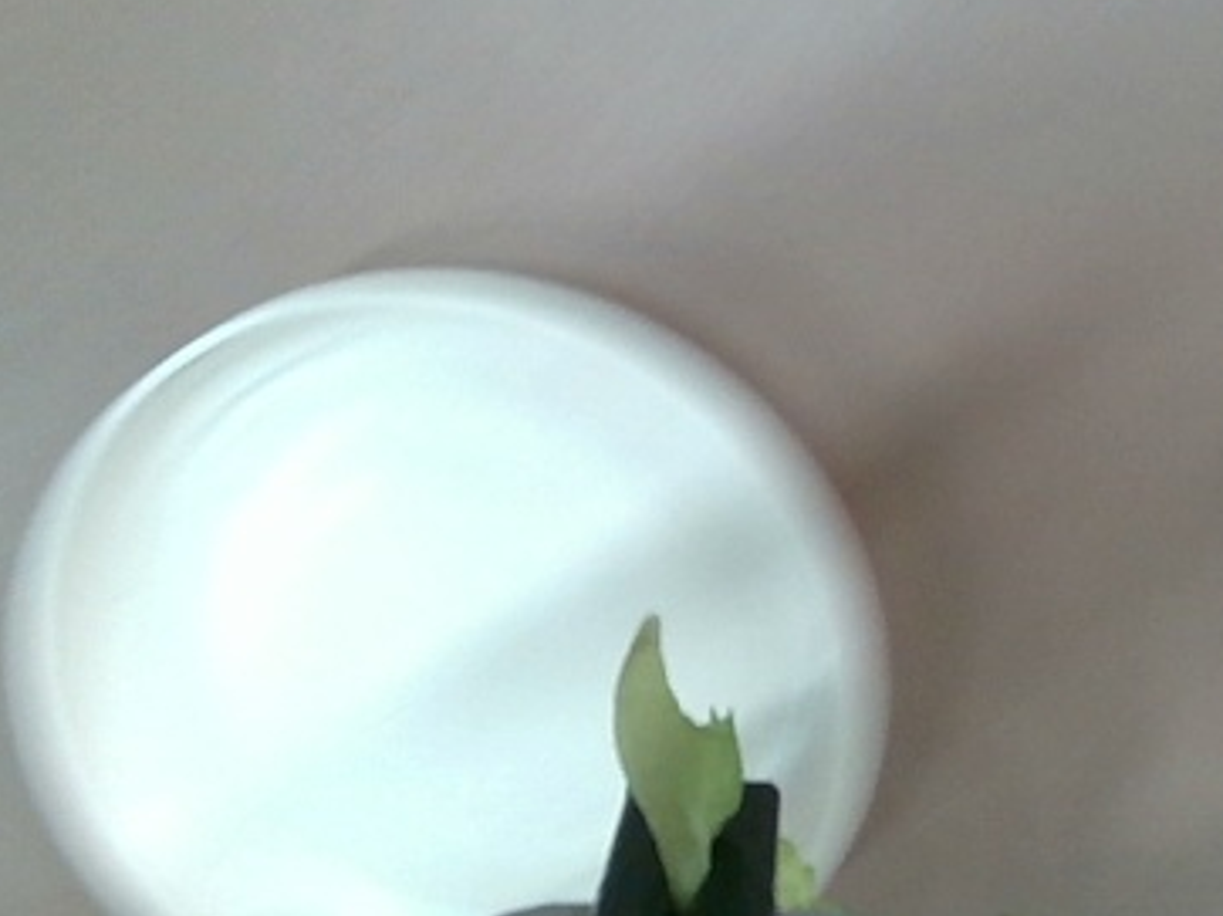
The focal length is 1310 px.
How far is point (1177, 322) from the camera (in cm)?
30.3
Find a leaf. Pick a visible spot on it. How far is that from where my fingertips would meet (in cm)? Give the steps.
Where the fingertips would meet: at (709, 860), depth ≈ 16.4 cm
Leaf: at (677, 765), depth ≈ 15.0 cm
Ahead = object depth - fingertip depth = 15.0 - 16.4 = -1.4 cm
Right of the fingertips ≈ -0.3 cm
Down from the fingertips ≈ -1.6 cm
Total distance = √(ahead² + right² + down²) = √((-1.4)² + (-0.3)² + (-1.6)²) = 2.1 cm
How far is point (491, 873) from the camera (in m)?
0.337
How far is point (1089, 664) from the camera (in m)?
0.324
